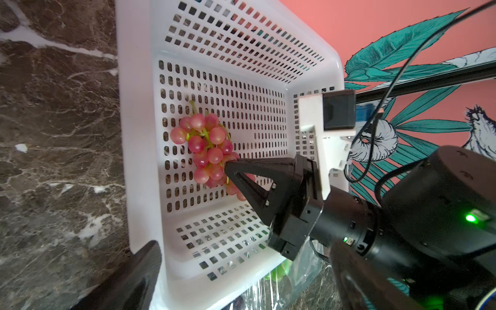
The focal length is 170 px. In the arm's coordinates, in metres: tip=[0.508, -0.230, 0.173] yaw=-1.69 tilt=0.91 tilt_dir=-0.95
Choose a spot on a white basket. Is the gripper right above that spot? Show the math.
White basket: pixel (176, 210)
Where the gripper would land: (156, 206)
Error right in the image ≈ 0.022 m
Error up in the image ≈ -0.006 m
Image right, in the arm's axes = (cos(yaw), sin(yaw)) = (cos(-1.69), sin(-1.69)) = (-0.119, -0.993)
Image up, in the arm's axes = (-sin(yaw), cos(yaw)) = (0.993, -0.119)
Move = error right · image right + error up · image up = 0.022 · (-0.119, -0.993) + (-0.006) · (0.993, -0.119) = (-0.009, -0.021) m
Goal = tip + move = (0.508, -0.230) + (-0.009, -0.021) = (0.499, -0.251) m
Distance to move = √((-0.009)² + (-0.021)²) = 0.023 m
Lined up (within 0.02 m)? 0.023 ≥ 0.02, so no
